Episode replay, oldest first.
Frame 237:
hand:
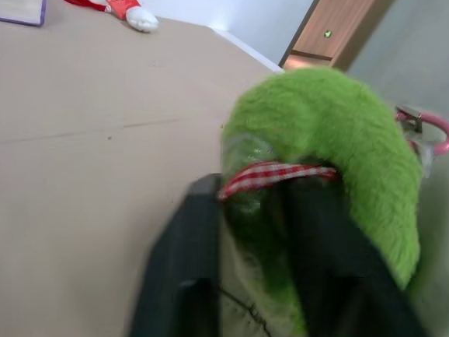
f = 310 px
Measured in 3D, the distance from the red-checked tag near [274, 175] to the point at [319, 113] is 2.3 cm.
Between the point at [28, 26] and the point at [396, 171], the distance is 47.5 cm.
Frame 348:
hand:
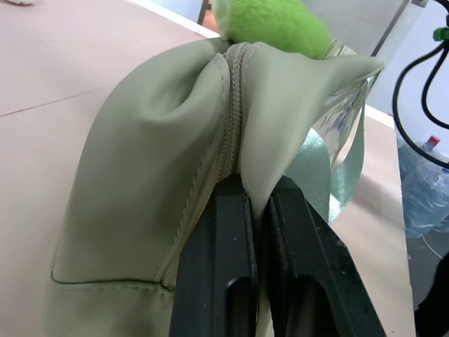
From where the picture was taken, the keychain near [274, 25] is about 11.5 cm away.
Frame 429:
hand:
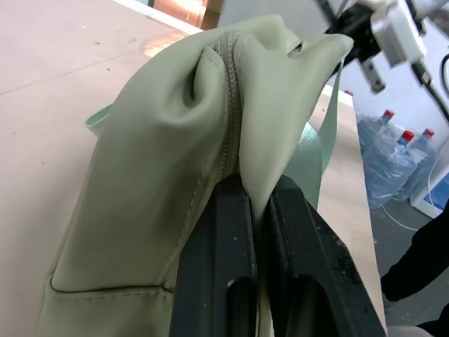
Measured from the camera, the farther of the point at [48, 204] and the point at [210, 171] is the point at [48, 204].
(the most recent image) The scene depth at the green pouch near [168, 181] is 8.7 cm.
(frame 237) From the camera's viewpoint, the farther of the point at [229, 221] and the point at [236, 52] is the point at [236, 52].
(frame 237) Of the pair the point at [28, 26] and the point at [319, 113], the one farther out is the point at [28, 26].
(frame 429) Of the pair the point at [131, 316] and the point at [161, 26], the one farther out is the point at [161, 26].
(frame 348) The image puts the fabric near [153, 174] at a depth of 8.8 cm.
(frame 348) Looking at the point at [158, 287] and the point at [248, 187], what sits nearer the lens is the point at [248, 187].
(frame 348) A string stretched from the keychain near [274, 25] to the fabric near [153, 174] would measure 7.4 cm.
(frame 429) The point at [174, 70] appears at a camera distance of 9.4 cm.
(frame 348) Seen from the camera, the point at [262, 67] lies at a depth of 9.4 cm.
